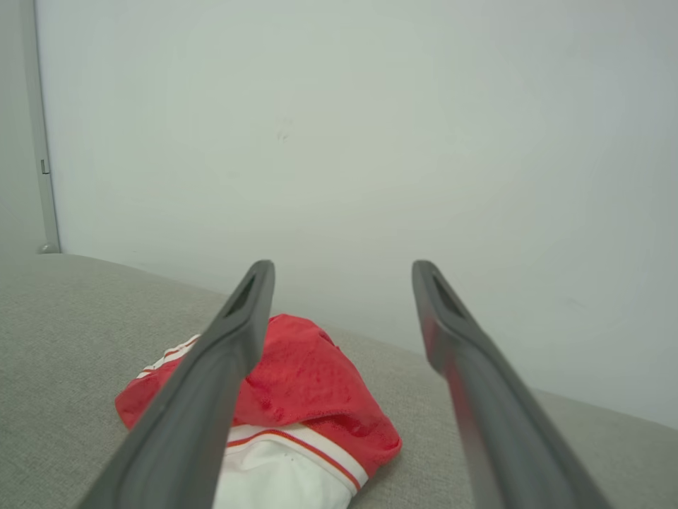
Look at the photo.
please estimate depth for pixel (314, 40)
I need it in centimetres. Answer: 59.1 cm
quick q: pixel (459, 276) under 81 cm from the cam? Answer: Yes
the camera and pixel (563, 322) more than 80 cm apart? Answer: No
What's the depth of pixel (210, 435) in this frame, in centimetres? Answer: 6.7 cm
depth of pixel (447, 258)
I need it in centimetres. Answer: 60.3 cm
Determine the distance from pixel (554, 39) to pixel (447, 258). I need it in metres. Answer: 0.362 m
